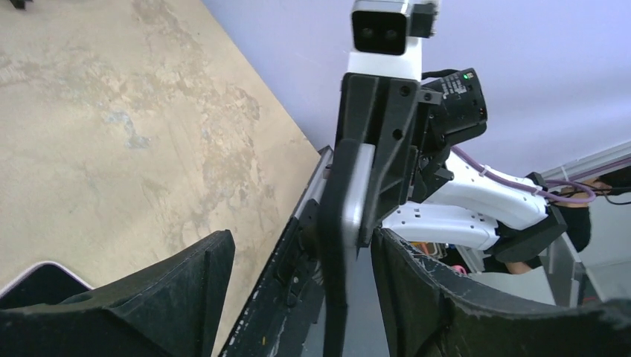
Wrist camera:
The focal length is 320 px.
> Tell me how far into the scene point (166, 33) sits, measured from the camera.
(A) 22.4 cm
(B) 78.7 cm
(C) 34.0 cm
(D) 51.8 cm
D
> In this picture, how far from the camera is point (164, 19)?
(A) 30.0 cm
(B) 92.1 cm
(C) 17.1 cm
(D) 52.6 cm
D
> In this picture, how far from the camera is point (573, 49)?
(A) 55.0 cm
(B) 29.1 cm
A
> Judge whether point (343, 227) lies more than 20 cm away from the camera.
(A) No
(B) Yes
A
> depth of point (393, 31)
(A) 7.7 cm
(B) 16.0 cm
(C) 23.2 cm
(D) 11.1 cm
C
> Range to point (308, 238)?
(A) 81.9 cm
(B) 54.5 cm
(C) 36.2 cm
(D) 24.1 cm
B
> In this picture, how far from the camera is point (47, 47)?
(A) 19.5 cm
(B) 36.0 cm
B
